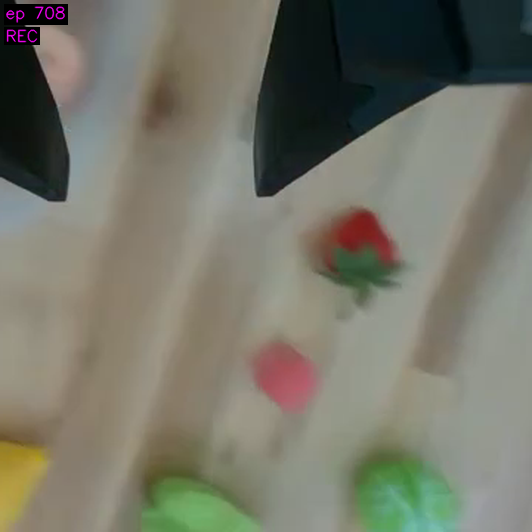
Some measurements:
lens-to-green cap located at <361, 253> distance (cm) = 21.3
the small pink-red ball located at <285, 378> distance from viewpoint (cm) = 22.9
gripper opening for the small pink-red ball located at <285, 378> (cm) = 3.4
